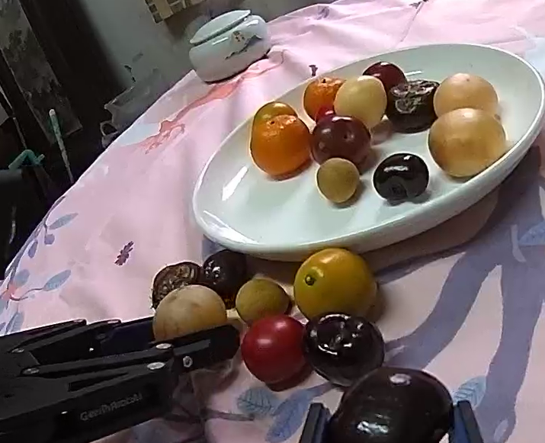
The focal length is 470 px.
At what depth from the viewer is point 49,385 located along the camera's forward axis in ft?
0.509

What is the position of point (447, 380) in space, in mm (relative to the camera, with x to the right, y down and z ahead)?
(70, 64, 172)

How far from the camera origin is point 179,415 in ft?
0.751

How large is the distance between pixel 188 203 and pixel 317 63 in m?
0.252

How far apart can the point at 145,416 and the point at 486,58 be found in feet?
1.089

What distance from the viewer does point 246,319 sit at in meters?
0.244

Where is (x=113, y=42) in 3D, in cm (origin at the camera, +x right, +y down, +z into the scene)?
(-66.6, -72.3, 172.3)

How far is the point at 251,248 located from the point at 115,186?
1.240ft

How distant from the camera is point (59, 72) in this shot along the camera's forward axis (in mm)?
1645

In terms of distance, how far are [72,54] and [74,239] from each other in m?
1.445

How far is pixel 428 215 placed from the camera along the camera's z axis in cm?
21.0

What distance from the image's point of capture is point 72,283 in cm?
43.4

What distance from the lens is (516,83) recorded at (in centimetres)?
28.4

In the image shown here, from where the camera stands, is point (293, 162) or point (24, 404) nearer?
point (24, 404)

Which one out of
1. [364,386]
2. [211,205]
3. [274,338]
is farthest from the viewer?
[211,205]

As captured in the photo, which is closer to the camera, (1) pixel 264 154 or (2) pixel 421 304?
(2) pixel 421 304

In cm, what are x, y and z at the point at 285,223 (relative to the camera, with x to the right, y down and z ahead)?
(0.8, 0.1, 30.6)

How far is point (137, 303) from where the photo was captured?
340 mm

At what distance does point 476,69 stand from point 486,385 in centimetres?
26.6

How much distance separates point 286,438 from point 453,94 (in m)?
0.233

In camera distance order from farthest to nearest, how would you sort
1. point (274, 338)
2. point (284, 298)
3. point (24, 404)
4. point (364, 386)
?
point (284, 298)
point (274, 338)
point (24, 404)
point (364, 386)

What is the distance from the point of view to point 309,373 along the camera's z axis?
0.693 feet

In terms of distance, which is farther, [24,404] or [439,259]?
[439,259]
